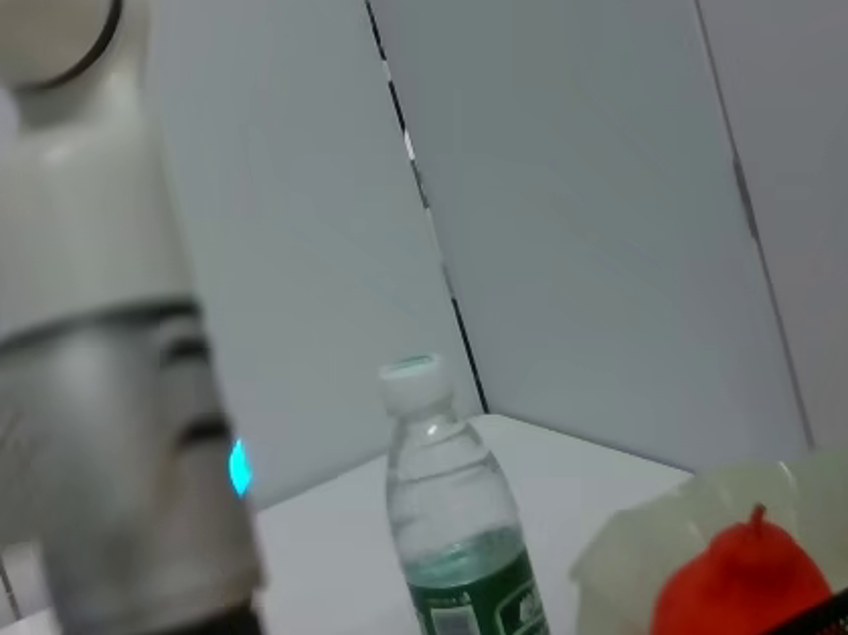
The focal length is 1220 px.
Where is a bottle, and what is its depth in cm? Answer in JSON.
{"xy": [452, 510], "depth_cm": 56.4}
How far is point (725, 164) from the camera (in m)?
0.69
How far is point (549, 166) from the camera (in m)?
0.86
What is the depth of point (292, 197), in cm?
99.4
